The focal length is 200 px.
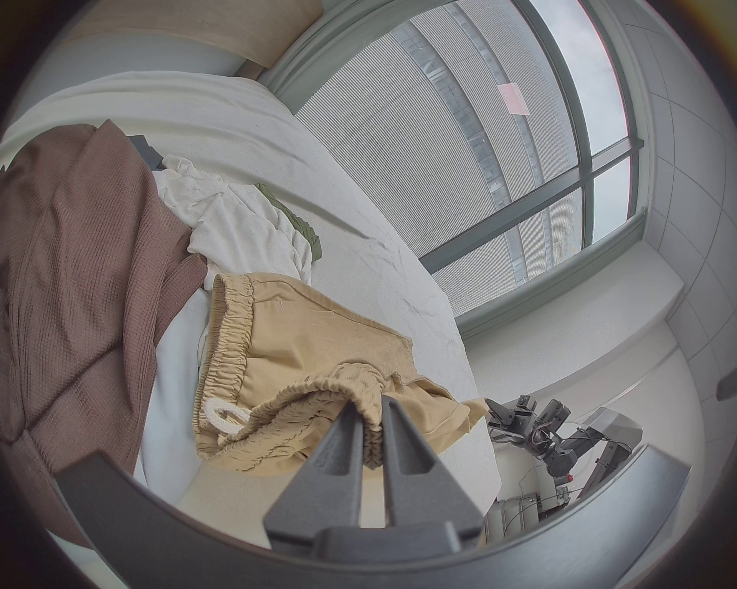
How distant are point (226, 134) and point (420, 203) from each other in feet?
3.885

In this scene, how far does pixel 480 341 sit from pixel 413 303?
1622 millimetres

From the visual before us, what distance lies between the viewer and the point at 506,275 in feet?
5.329

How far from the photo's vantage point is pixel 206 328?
14.1 cm

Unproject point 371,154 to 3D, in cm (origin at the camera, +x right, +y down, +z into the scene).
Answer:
(1.5, -81.6, 100.4)

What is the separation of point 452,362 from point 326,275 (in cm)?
72.7

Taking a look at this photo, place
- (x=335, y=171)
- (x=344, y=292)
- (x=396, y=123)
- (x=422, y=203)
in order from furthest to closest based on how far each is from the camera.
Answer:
(x=422, y=203) → (x=396, y=123) → (x=335, y=171) → (x=344, y=292)

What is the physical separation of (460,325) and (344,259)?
168.7 centimetres

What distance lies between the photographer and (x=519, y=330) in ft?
5.634

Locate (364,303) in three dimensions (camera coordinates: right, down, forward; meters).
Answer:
(-0.011, 0.019, 0.443)

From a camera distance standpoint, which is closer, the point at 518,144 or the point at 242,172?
the point at 242,172

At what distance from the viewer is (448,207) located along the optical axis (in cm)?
126.3

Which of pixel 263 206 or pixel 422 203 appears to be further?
pixel 422 203

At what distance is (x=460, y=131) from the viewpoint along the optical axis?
0.897 m

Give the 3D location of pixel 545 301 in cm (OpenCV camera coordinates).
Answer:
(178.7, 6.8, 159.8)

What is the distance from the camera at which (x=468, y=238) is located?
4.475ft

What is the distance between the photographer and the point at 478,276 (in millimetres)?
1613

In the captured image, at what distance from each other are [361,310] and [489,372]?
1.942 meters

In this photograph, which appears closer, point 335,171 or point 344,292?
point 344,292

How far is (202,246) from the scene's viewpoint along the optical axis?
14.8cm

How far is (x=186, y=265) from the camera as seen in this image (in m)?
0.133

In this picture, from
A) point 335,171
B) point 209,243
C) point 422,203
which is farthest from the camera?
point 422,203

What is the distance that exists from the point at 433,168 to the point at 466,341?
168.2 cm
